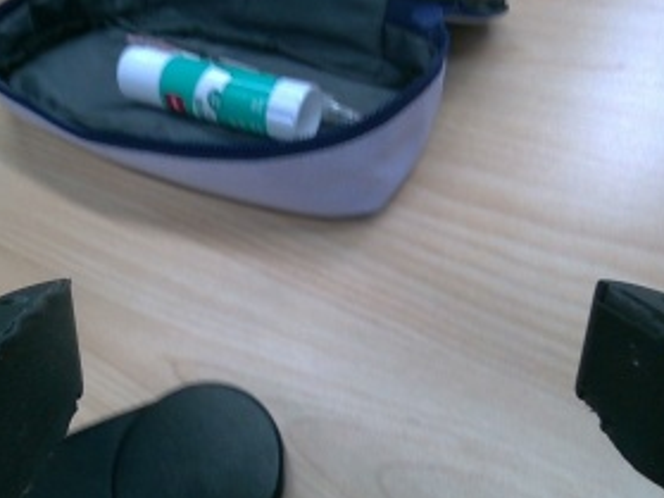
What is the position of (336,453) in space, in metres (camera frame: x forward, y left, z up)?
(0.152, -0.001, -0.061)

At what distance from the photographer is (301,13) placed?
0.253 metres

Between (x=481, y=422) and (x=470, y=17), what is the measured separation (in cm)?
17.3

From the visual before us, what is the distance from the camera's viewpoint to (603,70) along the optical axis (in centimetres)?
26.0

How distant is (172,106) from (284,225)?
0.263ft

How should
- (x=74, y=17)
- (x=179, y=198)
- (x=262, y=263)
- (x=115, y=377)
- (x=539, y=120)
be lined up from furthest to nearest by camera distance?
(x=74, y=17)
(x=539, y=120)
(x=179, y=198)
(x=262, y=263)
(x=115, y=377)

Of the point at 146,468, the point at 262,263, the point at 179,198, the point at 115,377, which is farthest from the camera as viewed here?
the point at 179,198

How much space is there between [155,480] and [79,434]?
1.15 inches

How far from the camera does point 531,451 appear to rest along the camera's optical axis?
0.152 meters

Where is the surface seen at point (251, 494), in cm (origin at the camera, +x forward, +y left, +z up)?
(12.9, 2.1, -6.3)

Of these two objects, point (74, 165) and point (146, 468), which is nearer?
point (146, 468)

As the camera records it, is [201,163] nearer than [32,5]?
Yes

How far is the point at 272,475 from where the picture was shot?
13.2 centimetres

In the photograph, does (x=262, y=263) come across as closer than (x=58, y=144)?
Yes

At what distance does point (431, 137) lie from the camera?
9.29 inches

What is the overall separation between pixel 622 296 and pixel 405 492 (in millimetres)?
90

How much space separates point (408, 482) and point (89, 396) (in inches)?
4.17

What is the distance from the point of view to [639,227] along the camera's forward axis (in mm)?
200

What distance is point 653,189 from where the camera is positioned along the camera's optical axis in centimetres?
21.2

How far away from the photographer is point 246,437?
5.43 inches

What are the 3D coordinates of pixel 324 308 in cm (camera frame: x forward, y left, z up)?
(18.3, 0.3, -2.1)

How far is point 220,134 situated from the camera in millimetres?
226

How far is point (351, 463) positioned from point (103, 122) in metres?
0.185
